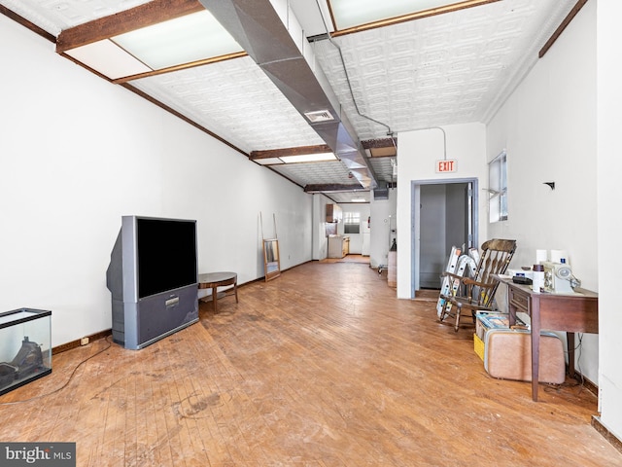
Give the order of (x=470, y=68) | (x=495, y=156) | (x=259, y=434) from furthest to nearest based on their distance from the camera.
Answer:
(x=495, y=156)
(x=470, y=68)
(x=259, y=434)

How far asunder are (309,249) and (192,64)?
9.52 metres

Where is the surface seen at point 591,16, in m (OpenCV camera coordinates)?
(2.08, -1.61, 2.09)

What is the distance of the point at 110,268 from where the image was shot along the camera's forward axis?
3.14 meters

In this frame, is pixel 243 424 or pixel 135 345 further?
pixel 135 345

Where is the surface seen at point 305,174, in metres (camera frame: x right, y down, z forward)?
(-0.17, -1.85, 8.90)

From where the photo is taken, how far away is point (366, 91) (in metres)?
3.72

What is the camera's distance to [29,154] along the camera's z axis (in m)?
2.62

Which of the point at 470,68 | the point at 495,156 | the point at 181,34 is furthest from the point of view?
the point at 495,156

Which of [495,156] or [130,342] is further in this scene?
[495,156]

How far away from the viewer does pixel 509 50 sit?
2.87 m

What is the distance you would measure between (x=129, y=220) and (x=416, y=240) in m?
4.51

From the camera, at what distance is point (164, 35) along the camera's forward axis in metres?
2.63

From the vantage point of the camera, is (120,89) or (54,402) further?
(120,89)

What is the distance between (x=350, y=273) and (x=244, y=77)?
20.9ft

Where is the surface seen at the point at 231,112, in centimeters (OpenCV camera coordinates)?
(-124, -190, 443)

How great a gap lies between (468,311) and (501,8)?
3.95 metres

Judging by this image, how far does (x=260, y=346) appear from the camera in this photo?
122 inches

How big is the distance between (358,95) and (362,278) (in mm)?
5045

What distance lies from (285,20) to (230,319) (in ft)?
11.8

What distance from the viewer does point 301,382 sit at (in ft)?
7.66

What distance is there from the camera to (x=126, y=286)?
2992mm

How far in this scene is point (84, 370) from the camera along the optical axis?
8.30 ft
